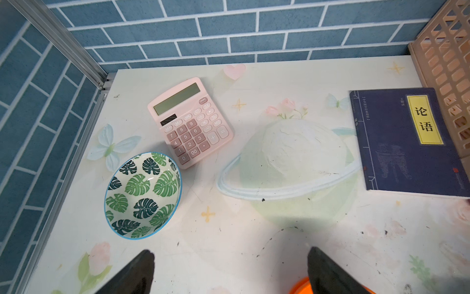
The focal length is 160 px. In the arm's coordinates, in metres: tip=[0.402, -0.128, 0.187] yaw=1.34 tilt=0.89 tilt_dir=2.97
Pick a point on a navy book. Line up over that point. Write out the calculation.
Navy book: pixel (407, 142)
Spot straight below the gripper: (238, 240)
Error right in the picture ≈ 0.286 m
Error up in the picture ≈ 0.139 m
Picture right, in the arm's axes = (cos(yaw), sin(yaw)) = (cos(1.34), sin(1.34)) = (0.229, 0.973)
Picture up, in the arm's axes = (-sin(yaw), cos(yaw)) = (-0.973, 0.229)
Move = error right · picture right + error up · picture up = 0.286 · (0.229, 0.973) + 0.139 · (-0.973, 0.229) = (-0.070, 0.310) m
New position = tip + move = (0.402, -0.128) + (-0.070, 0.310) = (0.332, 0.182) m
Length of the move = √((-0.070)² + 0.310²) = 0.318 m
Lined up before the move (within 0.02 m)? 0.318 ≥ 0.02, so no
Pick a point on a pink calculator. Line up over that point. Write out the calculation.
Pink calculator: pixel (190, 122)
Spot straight below the gripper: (238, 240)
Error right in the picture ≈ -0.088 m
Error up in the picture ≈ 0.194 m
Picture right, in the arm's axes = (cos(yaw), sin(yaw)) = (cos(1.34), sin(1.34)) = (0.229, 0.973)
Picture up, in the arm's axes = (-sin(yaw), cos(yaw)) = (-0.973, 0.229)
Move = error right · picture right + error up · picture up = -0.088 · (0.229, 0.973) + 0.194 · (-0.973, 0.229) = (-0.209, -0.041) m
New position = tip + move = (0.402, -0.128) + (-0.209, -0.041) = (0.193, -0.169) m
Length of the move = √((-0.209)² + (-0.041)²) = 0.213 m
Lined up before the move (within 0.02 m)? 0.213 ≥ 0.02, so no
